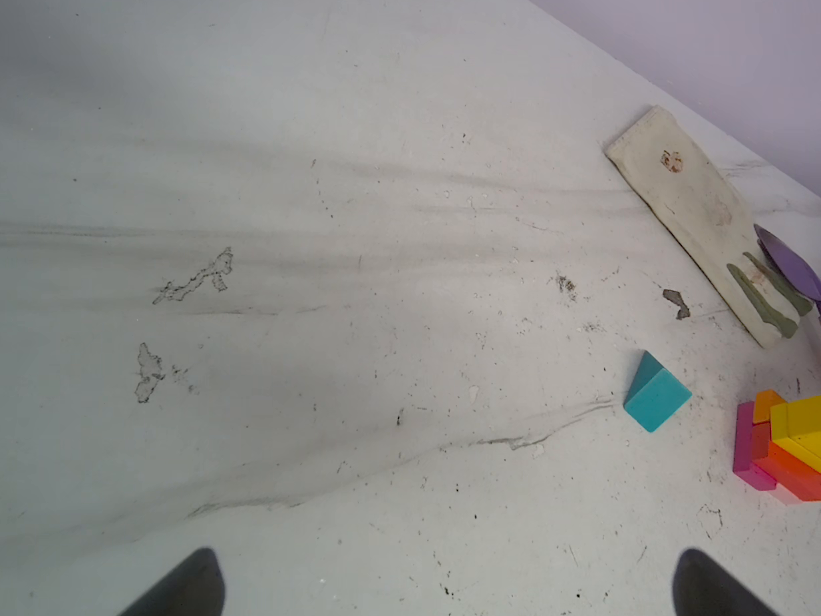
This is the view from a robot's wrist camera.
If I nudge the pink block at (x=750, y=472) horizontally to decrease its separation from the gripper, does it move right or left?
left
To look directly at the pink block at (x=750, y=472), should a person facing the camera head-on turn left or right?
left
